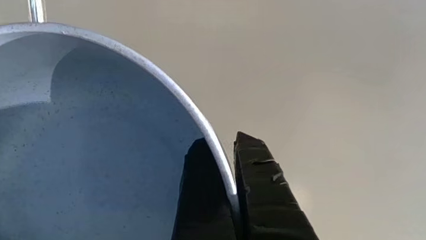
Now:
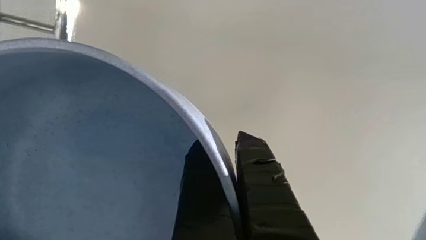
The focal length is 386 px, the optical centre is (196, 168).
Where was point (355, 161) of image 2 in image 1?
[362, 146]
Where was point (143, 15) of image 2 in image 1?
[140, 41]
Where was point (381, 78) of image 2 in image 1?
[371, 58]
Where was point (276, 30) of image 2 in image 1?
[260, 32]
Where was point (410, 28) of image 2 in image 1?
[390, 4]
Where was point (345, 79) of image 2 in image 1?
[336, 66]
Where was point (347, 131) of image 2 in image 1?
[348, 117]
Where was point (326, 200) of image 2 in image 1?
[341, 190]
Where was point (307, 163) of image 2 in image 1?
[314, 155]
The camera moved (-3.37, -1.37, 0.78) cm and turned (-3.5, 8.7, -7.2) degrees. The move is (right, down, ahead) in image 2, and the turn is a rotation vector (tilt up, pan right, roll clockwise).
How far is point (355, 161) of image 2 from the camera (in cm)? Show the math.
In image 1: (362, 146)
Lens distortion: small
Corrected for the turn = (362, 146) rotated by (3.5, -8.7, 7.2) degrees = (300, 140)
Disparity in x = 300 - 355 = -55 px
Pixels from centre = 300 - 196 = 104 px
Depth = (focal length * move right - pixels from centre * move ahead) / disparity = (386 * (-3.37) - 104 * 0.78) / (-55) = (-1300.82 - 81.12) / (-55) = -1381.94 / (-55) = 25.1 cm
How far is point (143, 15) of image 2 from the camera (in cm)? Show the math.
In image 1: (140, 41)
Lens distortion: small
Corrected for the turn = (140, 41) rotated by (3.5, -8.7, 7.2) degrees = (96, 0)
Disparity in x = 96 - 143 = -47 px
Pixels from centre = 96 - 196 = -100 px
Depth = (focal length * move right - pixels from centre * move ahead) / disparity = (386 * (-3.37) - (-100) * 0.78) / (-47) = (-1300.82 - (-78)) / (-47) = -1222.82 / (-47) = 26.0 cm
